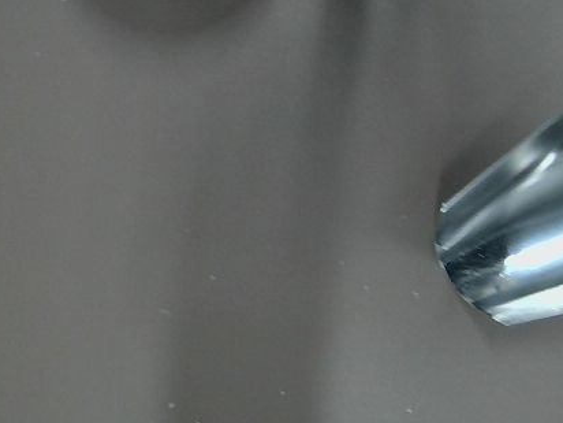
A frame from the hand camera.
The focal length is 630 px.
> What's the length of the vector from the surface at (489, 409) to the surface at (283, 303)? Measure in centimeters. Round it.
13 cm.
> What's the distance between the surface at (29, 333) and the surface at (431, 252)? Measure in centimeters. Round it.
24 cm.
> Compute the depth of the surface at (77, 58) in camera coordinates. Measure in centimeters. Round it.
38 cm.
> Need depth of the surface at (172, 266) from the camera. Measure in centimeters. Round it.
37 cm.
> Estimate the distance from the camera to the surface at (366, 148). Measure in centimeters. Round it.
35 cm.
> what is distance of the surface at (29, 333) to the camera
Measure in centimeters. Round it.
38 cm.
> How far does the surface at (366, 148) sit from the surface at (172, 266)? Measure in centimeters. Round it.
13 cm.
> i need the depth for the surface at (489, 409)
Measure in centimeters. Round it.
34 cm.
